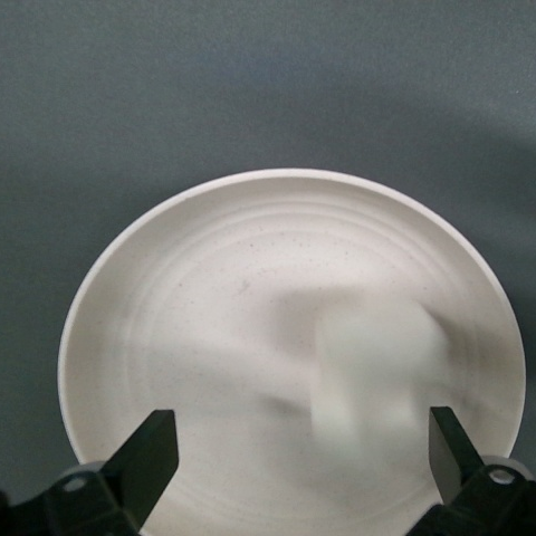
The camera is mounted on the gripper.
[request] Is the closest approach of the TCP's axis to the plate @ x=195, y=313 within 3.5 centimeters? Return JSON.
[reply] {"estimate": false}
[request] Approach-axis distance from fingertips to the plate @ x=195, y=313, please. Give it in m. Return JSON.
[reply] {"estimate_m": 0.036}
